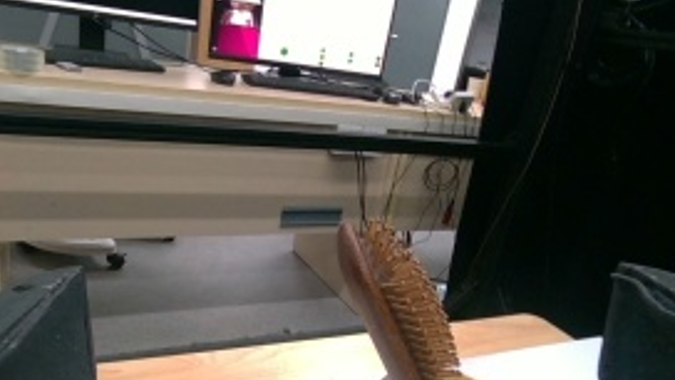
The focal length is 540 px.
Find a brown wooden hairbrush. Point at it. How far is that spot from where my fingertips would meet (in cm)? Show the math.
Where the fingertips would meet: pixel (334, 289), depth: about 11.4 cm
Brown wooden hairbrush: pixel (388, 281), depth: about 28.5 cm
Ahead = object depth - fingertip depth = 28.5 - 11.4 = 17.1 cm
Right of the fingertips: about 4.3 cm
Down from the fingertips: about 0.8 cm
Total distance = sqrt(ahead^2 + right^2 + down^2) = sqrt(17.1^2 + 4.3^2 + 0.8^2) = 17.7 cm
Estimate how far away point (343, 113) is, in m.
1.523
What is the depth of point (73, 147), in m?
1.329
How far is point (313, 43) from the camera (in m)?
1.764
